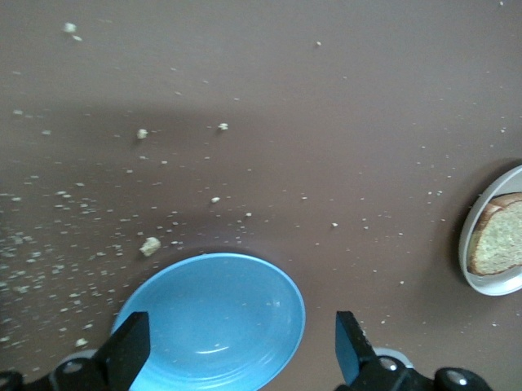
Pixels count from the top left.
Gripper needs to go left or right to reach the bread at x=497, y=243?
right

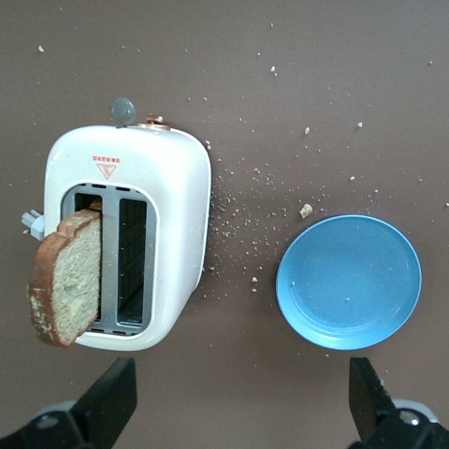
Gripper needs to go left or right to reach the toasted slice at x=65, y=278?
left

